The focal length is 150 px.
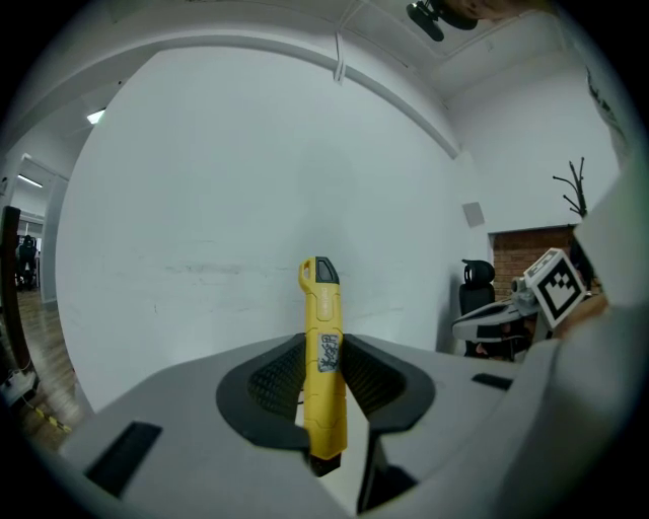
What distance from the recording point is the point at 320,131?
477 mm

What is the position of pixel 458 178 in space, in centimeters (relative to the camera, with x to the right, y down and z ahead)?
(125.1, -75.2, 105.3)

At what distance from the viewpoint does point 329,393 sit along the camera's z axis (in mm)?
91

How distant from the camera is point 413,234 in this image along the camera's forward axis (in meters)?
0.666

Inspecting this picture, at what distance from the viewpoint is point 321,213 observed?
47.2 cm

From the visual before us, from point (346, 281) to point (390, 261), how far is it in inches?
8.95

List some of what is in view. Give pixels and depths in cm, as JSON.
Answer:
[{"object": "white wall", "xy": [254, 182], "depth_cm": 38.7}, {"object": "knife", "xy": [322, 355], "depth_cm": 10.2}]

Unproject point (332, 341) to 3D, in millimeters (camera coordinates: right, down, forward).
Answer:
(6, 61, 107)

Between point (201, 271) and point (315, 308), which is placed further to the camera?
point (201, 271)

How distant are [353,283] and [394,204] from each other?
0.401m

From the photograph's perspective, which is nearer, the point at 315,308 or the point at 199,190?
the point at 315,308

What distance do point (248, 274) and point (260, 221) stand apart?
14.6 cm

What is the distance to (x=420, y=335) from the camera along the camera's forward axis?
27.30 inches

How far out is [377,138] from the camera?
0.602 meters

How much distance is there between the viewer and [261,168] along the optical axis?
0.394m

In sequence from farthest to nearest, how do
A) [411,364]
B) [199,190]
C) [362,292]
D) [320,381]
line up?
[362,292] > [199,190] > [320,381] > [411,364]

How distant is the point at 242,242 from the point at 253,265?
0.214 feet

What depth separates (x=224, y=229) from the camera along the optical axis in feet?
1.169
